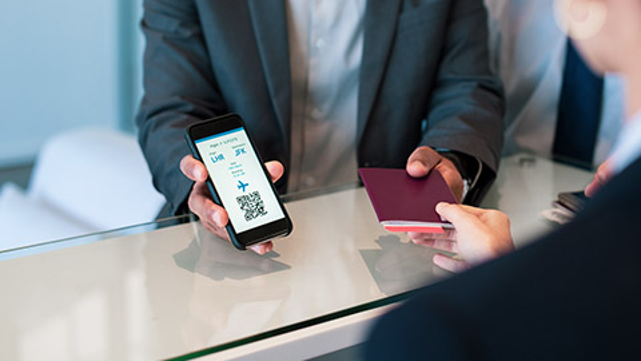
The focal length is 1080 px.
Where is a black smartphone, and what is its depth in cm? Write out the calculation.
Pixel: (239, 181)
Opposite edges: (208, 119), (267, 239)
Apparent size = sqrt((267 - 208)^2 + (239 - 119)^2) = 134 px
Real size: about 13.3 cm
Distance = focal length * real size / apparent size = 1080 * 13.3 / 134 = 107.2 cm
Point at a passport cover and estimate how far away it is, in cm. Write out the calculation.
Pixel: (407, 199)
Opposite edges: (361, 178), (452, 226)
Apparent size = sqrt((452 - 361)^2 + (226 - 178)^2) = 103 px
Real size: about 10.3 cm
Distance = focal length * real size / apparent size = 1080 * 10.3 / 103 = 108.0 cm
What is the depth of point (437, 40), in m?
1.454
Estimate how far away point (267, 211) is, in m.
1.075
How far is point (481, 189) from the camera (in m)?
1.247
